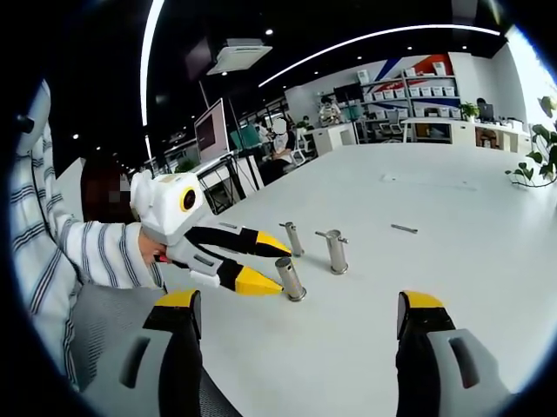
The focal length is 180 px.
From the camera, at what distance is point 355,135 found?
371.5 centimetres

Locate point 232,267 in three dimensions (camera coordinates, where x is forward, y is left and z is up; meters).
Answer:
(0.177, 0.059, -0.057)

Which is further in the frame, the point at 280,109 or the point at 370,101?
the point at 280,109

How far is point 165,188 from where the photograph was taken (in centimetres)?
14.7

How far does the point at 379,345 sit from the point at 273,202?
0.473 m

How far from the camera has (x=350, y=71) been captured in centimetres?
414.5

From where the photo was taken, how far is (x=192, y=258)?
0.168m

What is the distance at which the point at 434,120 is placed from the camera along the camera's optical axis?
2.006 meters

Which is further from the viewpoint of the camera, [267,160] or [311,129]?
[311,129]

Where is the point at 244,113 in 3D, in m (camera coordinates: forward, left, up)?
(1.889, 0.537, 1.160)

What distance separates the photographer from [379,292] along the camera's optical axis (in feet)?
0.634

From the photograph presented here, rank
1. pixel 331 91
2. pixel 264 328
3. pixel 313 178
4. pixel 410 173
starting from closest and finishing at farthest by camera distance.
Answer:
pixel 264 328 → pixel 410 173 → pixel 313 178 → pixel 331 91

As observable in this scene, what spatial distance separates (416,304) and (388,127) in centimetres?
518.8

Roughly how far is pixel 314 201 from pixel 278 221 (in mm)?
114

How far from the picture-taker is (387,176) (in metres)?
0.491

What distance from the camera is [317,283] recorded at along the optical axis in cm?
24.0

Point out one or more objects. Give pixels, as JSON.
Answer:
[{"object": "shelves", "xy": [435, 88]}]

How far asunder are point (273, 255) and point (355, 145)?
104.8cm
